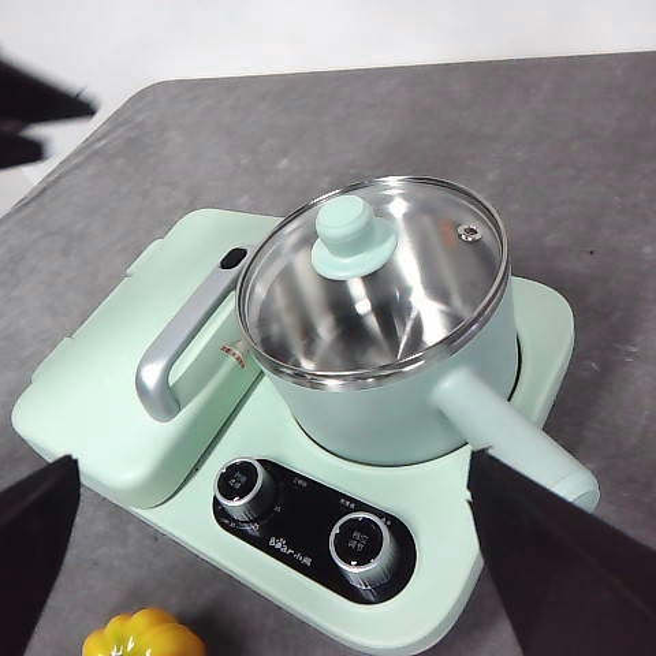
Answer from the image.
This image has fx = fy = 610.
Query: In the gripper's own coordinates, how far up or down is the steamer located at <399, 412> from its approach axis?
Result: Down 3.4 in.
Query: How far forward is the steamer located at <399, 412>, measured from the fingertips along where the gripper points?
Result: 7.0 in.
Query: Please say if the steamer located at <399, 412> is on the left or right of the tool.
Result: Right.
